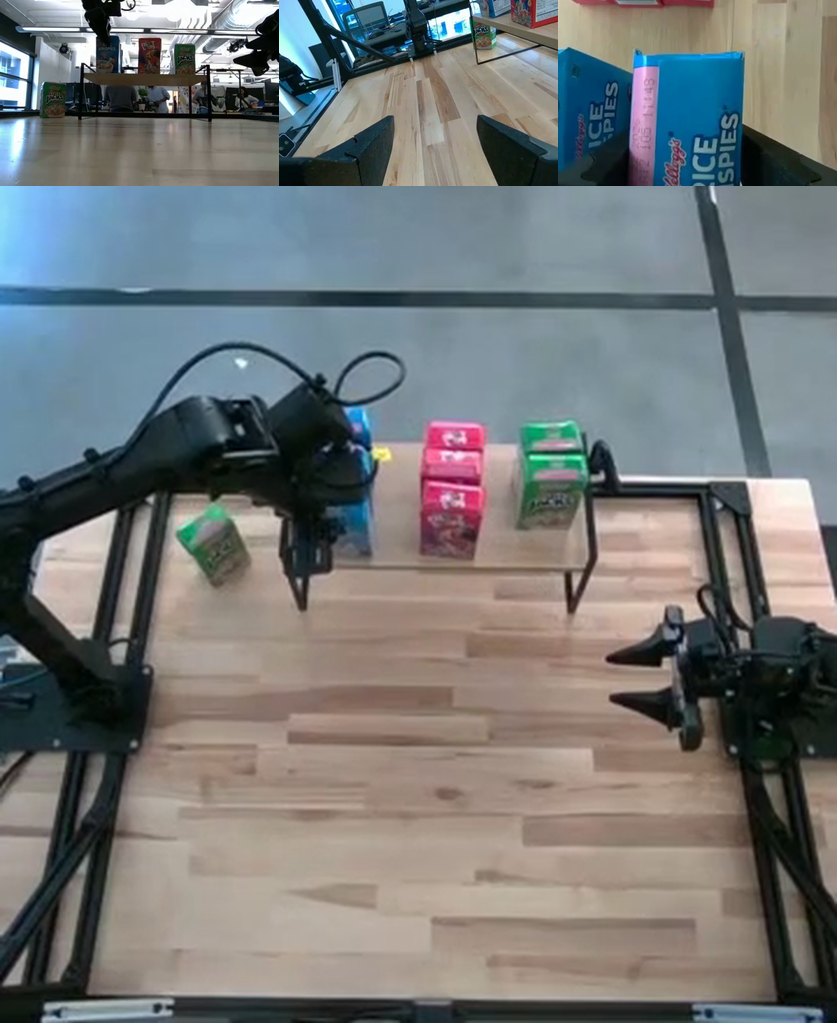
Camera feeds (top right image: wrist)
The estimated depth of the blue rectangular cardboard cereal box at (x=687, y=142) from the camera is 7.4 cm.
